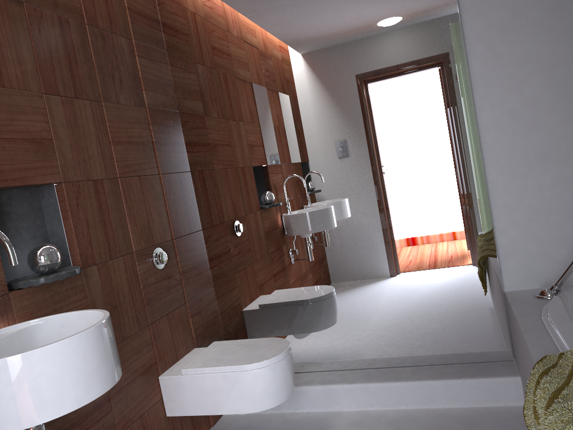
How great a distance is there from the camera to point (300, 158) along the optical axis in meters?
2.46

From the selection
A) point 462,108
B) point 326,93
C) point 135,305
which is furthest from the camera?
point 326,93

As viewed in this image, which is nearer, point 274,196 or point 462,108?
point 462,108

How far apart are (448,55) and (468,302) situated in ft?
3.68

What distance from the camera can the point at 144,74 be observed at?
2358mm

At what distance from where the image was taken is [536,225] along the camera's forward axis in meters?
2.19

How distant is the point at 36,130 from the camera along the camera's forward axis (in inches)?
66.7

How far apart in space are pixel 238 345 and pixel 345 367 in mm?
608

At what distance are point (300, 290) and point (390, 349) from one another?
1.72ft

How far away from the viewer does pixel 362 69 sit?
7.60 feet

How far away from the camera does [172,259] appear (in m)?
2.36

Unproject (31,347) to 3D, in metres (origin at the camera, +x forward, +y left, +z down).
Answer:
(1.44, 0.74, 0.38)

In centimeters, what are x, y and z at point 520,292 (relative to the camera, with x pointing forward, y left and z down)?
(221, -104, 35)

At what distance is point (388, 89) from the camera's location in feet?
7.51

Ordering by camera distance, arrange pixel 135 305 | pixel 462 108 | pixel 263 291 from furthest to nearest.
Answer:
pixel 263 291, pixel 462 108, pixel 135 305

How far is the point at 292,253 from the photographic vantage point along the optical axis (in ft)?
8.30

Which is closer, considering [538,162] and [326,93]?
[538,162]

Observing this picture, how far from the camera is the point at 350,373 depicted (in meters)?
2.49

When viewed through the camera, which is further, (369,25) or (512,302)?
(369,25)

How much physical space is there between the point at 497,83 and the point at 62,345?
6.47 feet

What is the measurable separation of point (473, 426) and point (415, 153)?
3.91 feet

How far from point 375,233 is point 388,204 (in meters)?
0.15

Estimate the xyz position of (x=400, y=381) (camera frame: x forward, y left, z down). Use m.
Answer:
(2.29, -0.53, 0.77)
